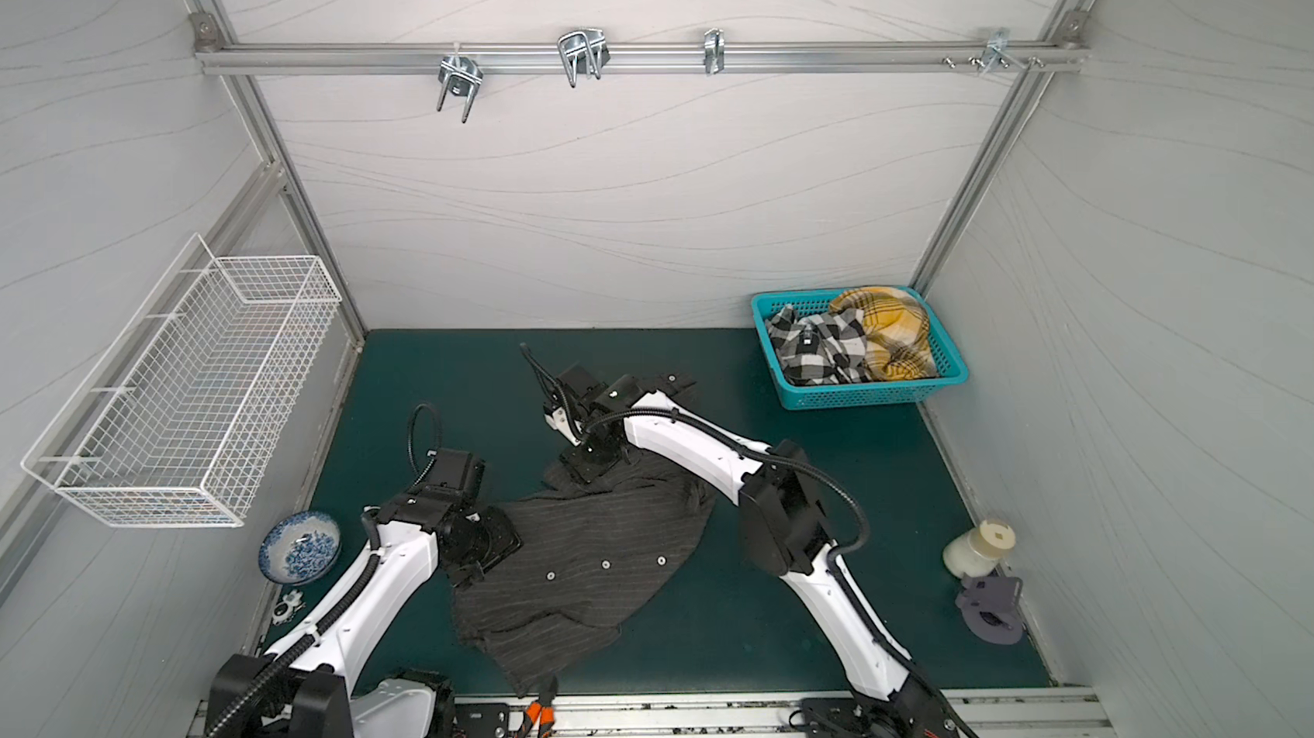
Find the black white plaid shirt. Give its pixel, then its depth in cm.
(825, 347), 108.6 cm
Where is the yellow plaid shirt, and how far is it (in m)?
(900, 346), 1.090 m
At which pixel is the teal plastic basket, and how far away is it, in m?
(827, 347), 1.087 m
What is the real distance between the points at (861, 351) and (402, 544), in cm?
90.1
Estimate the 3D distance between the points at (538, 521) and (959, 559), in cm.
66.2
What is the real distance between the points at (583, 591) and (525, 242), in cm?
64.9
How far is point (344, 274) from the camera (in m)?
1.162
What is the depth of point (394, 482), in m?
0.689
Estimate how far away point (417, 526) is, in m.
0.585
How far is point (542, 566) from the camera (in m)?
0.898
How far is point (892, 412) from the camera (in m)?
1.108
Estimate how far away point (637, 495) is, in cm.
94.4
